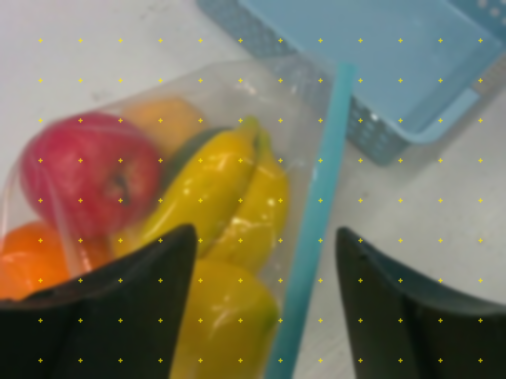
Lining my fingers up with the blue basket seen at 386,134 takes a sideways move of 8.8 cm right.
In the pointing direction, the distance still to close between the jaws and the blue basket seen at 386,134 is 12.0 cm.
